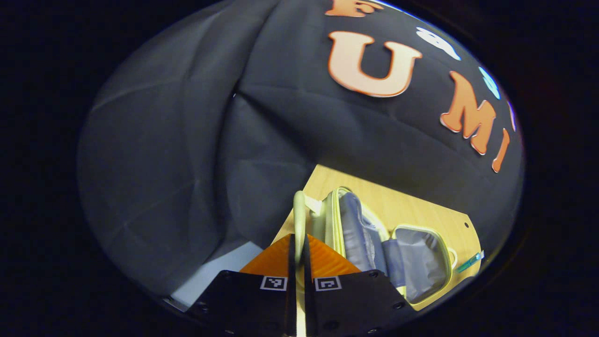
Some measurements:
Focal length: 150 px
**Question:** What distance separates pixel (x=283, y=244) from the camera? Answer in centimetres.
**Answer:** ~11.5 cm

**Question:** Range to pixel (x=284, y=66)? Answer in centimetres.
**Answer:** ~45.3 cm

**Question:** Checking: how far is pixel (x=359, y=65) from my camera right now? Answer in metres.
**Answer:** ~0.372 m

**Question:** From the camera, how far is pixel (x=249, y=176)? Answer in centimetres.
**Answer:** ~68.8 cm

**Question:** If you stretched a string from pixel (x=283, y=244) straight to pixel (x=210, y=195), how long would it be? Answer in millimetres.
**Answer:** ~573 mm

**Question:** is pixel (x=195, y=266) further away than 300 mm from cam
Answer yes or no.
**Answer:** yes

